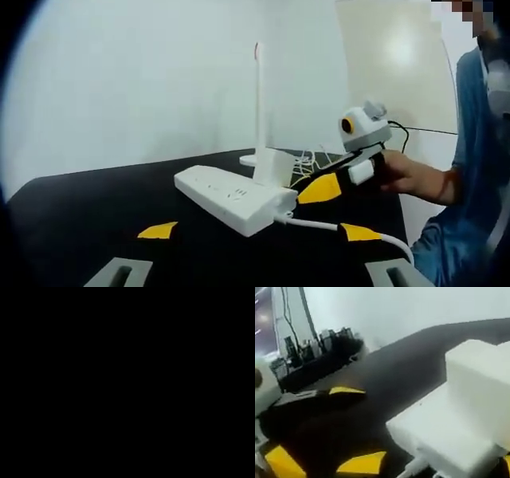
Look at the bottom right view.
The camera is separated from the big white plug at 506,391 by 3.2 inches.
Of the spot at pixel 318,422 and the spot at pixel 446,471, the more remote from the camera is the spot at pixel 318,422.
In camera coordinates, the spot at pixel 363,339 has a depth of 54.8 inches.
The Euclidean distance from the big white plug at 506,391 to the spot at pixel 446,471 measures 2.8 inches.
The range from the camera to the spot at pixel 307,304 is 91.8 inches.
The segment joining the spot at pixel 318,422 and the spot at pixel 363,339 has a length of 44.5 inches.
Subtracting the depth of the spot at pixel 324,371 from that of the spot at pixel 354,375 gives -31.7 inches.
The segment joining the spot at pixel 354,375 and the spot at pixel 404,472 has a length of 15.3 inches.
